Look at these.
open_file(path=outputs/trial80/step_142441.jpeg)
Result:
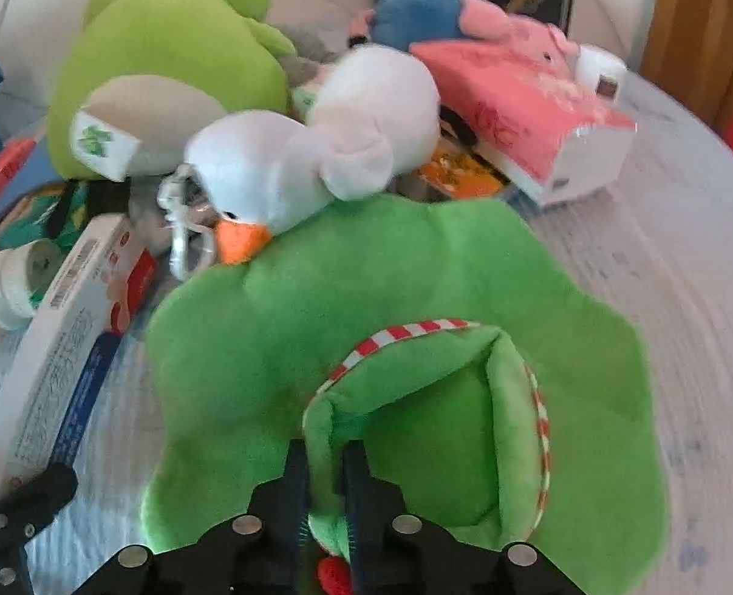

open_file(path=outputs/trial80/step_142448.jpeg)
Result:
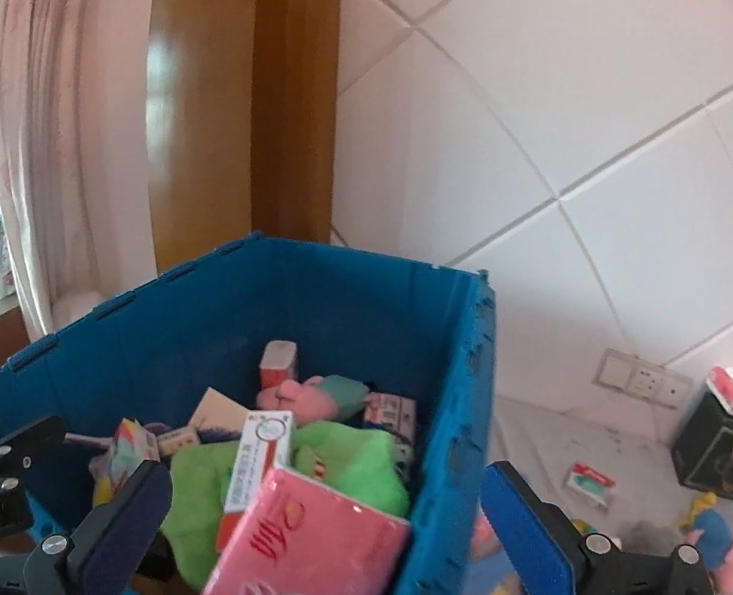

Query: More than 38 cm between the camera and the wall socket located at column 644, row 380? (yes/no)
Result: yes
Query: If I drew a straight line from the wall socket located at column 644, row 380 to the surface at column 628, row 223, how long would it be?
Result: 33.9 cm
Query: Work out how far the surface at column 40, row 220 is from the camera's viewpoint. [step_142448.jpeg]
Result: 83.4 cm
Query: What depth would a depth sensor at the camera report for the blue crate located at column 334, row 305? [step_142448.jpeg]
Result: 65.3 cm
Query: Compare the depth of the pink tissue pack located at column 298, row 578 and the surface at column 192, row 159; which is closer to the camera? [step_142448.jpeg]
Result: the pink tissue pack located at column 298, row 578
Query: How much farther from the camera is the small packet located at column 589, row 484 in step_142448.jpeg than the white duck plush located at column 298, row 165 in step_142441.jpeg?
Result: 39.2 cm
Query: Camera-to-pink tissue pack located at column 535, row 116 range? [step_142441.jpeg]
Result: 15.0 cm
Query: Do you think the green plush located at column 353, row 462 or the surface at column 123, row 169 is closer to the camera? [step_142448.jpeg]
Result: the green plush located at column 353, row 462
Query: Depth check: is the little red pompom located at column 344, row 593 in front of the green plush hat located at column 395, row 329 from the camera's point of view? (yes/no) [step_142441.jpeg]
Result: yes
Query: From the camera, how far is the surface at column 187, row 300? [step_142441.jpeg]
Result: 13.4 cm
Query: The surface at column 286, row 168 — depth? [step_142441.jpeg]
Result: 13.0 cm
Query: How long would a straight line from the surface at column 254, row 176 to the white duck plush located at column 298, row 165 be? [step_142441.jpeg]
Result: 1.7 cm
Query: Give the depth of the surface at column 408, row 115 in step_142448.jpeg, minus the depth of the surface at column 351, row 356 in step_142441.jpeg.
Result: 54.2 cm
